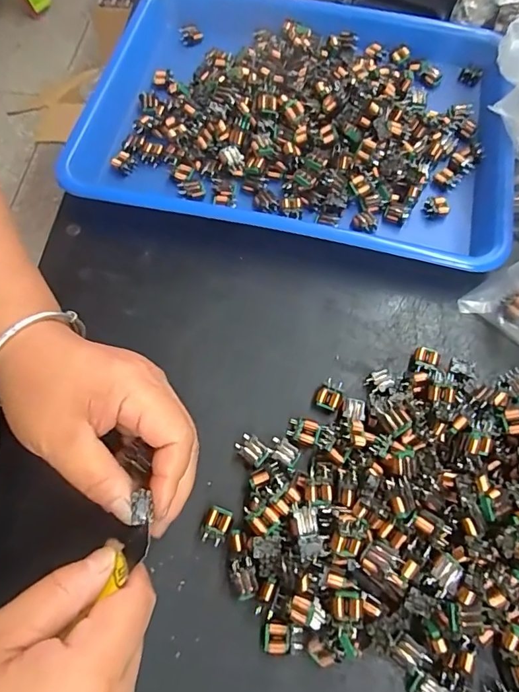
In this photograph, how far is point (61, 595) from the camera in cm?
20.6

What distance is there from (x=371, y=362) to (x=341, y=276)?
7.0cm

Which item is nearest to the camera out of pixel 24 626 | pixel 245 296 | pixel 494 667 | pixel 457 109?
pixel 24 626

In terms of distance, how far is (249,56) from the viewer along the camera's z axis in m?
0.405

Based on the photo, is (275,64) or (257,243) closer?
(257,243)

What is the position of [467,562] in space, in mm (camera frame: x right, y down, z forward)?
(105, 109, 239)

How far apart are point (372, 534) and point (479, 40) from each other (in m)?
0.416

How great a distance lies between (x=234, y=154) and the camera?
0.358 metres

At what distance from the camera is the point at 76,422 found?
0.764 ft

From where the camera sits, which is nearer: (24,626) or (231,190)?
(24,626)

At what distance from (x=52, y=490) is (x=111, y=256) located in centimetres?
16.7

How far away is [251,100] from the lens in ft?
1.201

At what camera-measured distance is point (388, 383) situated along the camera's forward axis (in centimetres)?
30.2

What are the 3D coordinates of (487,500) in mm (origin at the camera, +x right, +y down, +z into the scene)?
(122, 82, 252)

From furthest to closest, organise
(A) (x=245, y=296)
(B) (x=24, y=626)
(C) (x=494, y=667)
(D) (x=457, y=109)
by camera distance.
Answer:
(D) (x=457, y=109)
(A) (x=245, y=296)
(C) (x=494, y=667)
(B) (x=24, y=626)

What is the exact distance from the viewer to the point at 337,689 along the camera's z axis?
9.90 inches

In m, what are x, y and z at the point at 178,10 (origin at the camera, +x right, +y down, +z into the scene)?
(-0.073, -0.307, 0.430)

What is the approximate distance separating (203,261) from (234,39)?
0.227 metres

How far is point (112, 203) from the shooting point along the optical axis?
362 mm

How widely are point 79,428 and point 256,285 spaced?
164mm

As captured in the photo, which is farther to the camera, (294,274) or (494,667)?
(294,274)

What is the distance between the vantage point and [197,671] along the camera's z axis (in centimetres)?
25.7

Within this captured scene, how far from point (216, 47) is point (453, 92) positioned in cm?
21.7
